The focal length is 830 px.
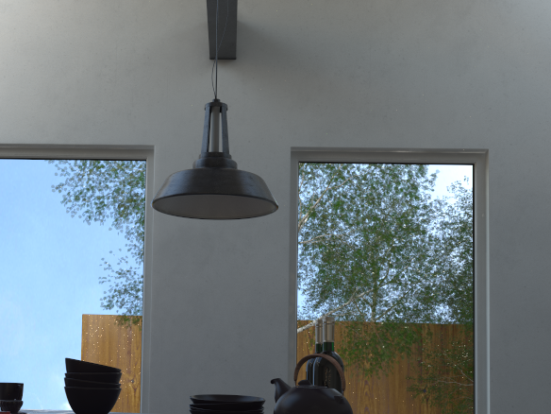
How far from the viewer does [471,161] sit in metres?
4.41

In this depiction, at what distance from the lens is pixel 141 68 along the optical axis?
436 cm

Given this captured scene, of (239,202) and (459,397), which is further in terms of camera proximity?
(459,397)

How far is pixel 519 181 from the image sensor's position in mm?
4344

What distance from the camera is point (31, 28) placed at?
14.3 ft

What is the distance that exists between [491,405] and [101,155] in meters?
2.32

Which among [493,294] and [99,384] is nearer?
[99,384]

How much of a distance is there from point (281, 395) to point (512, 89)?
2.77 metres

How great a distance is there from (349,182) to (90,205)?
53.2 inches

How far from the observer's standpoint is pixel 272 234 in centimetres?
422

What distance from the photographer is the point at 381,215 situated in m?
4.35

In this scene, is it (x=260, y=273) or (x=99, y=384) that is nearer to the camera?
(x=99, y=384)

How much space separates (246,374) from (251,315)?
30 cm

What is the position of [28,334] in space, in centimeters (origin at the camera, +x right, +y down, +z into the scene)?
(-128, 65, 414)

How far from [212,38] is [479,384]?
2.13m

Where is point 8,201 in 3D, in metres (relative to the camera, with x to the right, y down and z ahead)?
(-1.41, -0.04, 4.27)

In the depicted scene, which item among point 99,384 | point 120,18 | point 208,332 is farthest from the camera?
point 120,18

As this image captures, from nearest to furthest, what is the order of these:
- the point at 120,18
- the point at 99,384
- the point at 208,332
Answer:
the point at 99,384
the point at 208,332
the point at 120,18

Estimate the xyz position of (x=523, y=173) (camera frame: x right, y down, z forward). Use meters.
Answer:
(1.22, -0.15, 4.35)

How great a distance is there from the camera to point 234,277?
13.7ft

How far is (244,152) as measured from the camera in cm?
430

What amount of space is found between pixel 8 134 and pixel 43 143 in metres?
0.19

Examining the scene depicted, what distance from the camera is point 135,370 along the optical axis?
4.13m
